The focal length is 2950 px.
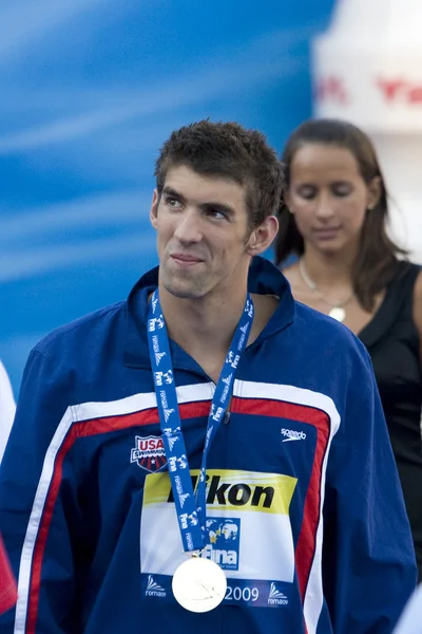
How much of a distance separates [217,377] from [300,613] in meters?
0.53

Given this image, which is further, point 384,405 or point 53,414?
point 384,405

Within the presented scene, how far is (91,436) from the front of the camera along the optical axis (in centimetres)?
610

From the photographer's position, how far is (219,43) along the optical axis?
9586mm

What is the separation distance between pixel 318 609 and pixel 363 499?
0.29m

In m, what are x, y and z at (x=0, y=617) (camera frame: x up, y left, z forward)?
(-0.62, 0.43, 6.09)

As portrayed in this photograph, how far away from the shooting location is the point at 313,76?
9.96 meters

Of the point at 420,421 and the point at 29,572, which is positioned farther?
the point at 420,421

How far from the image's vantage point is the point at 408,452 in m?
7.93

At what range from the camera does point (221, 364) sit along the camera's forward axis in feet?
20.7

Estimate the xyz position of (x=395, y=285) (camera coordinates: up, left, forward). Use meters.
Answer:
(0.09, -0.52, 8.29)

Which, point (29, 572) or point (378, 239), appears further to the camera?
point (378, 239)

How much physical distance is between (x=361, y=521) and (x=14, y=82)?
288cm

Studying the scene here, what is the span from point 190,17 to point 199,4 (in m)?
0.07

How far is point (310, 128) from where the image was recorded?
883cm

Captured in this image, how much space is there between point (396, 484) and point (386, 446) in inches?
3.8

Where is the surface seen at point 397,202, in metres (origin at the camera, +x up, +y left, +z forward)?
(0.39, -0.64, 10.06)

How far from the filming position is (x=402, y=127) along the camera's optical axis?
10.0 m

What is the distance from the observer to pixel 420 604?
3.47 meters

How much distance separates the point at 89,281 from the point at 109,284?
93 mm

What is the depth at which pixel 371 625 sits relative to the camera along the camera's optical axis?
21.8ft
